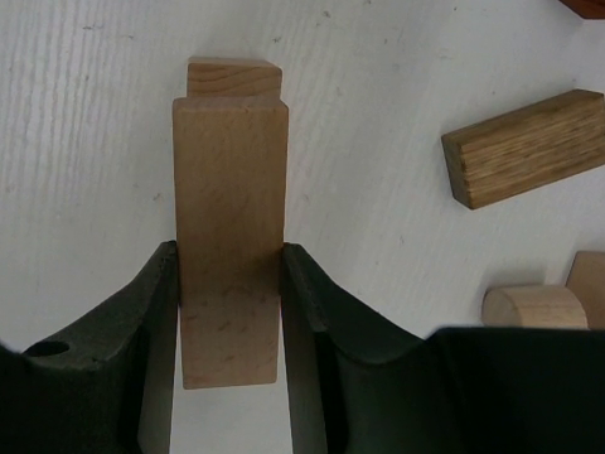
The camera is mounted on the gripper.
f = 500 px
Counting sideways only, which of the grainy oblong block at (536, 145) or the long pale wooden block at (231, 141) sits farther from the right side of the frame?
the long pale wooden block
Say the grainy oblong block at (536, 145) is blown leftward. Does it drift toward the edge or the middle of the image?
the middle
